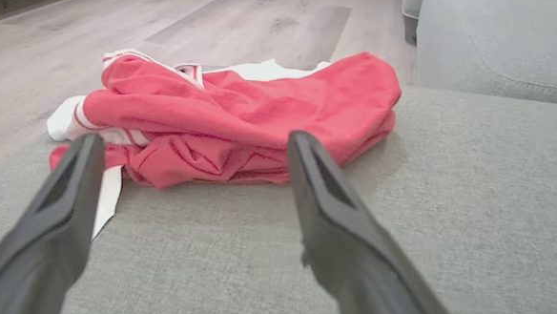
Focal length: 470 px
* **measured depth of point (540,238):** 0.290 meters
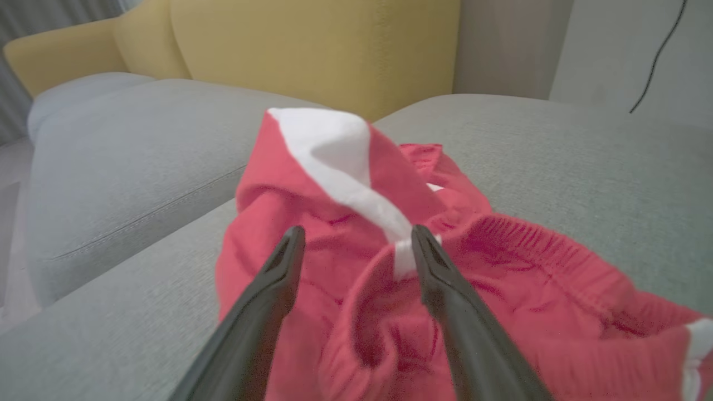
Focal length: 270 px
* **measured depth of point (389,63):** 0.530 meters
